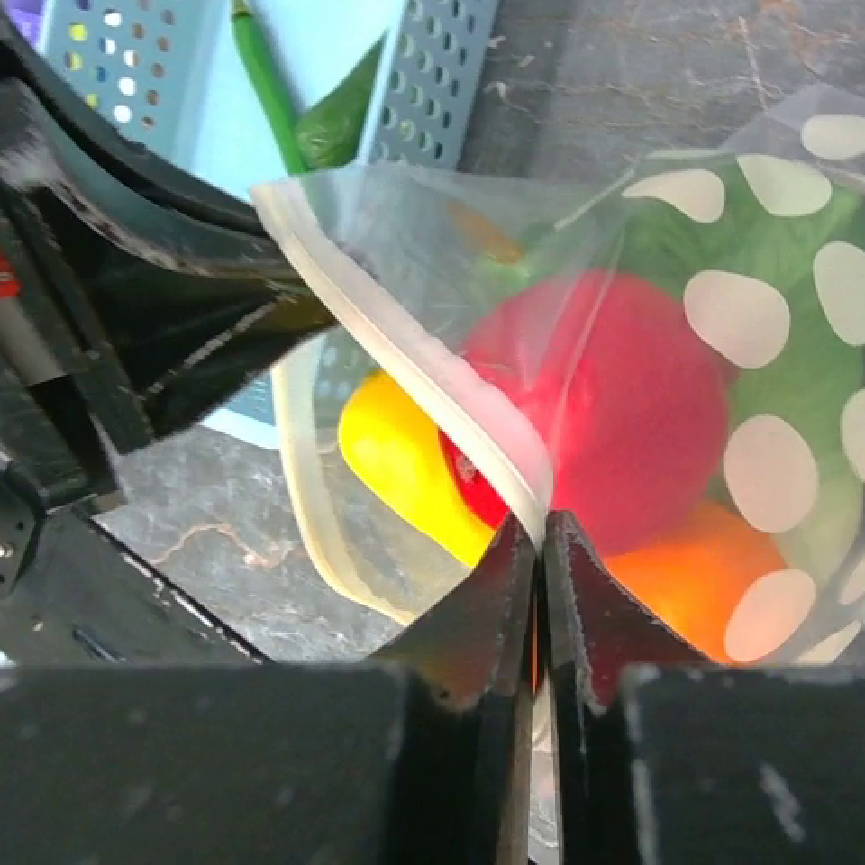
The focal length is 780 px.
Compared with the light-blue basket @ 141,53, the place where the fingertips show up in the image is lower.
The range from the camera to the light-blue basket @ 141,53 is 42.2 cm.
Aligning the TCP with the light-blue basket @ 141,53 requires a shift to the left.
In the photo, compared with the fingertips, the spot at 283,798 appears lower.
